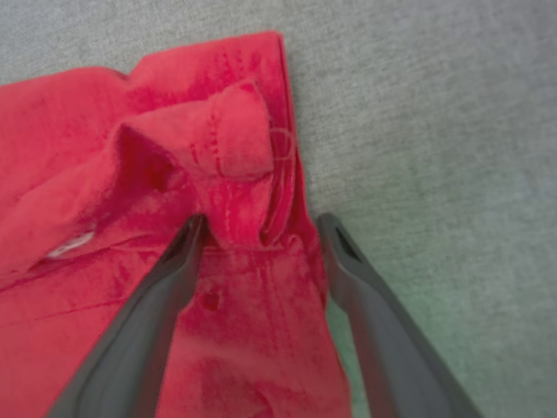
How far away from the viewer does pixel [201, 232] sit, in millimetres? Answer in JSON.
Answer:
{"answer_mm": 93}
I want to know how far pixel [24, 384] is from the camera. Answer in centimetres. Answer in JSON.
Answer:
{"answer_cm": 10.6}
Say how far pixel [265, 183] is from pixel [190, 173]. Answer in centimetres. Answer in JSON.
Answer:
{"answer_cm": 2.5}
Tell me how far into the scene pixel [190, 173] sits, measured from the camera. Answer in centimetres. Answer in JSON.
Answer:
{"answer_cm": 9.0}
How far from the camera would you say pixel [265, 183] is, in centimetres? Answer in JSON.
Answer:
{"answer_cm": 8.9}
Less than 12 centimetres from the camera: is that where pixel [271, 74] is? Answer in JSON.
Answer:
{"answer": true}
